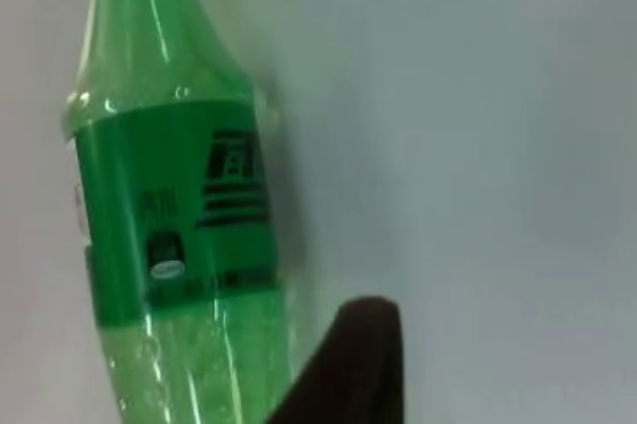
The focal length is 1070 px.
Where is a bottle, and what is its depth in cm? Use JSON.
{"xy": [159, 116], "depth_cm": 32.8}
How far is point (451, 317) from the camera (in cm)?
35.4
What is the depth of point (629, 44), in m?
0.352
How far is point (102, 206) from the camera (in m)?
0.325
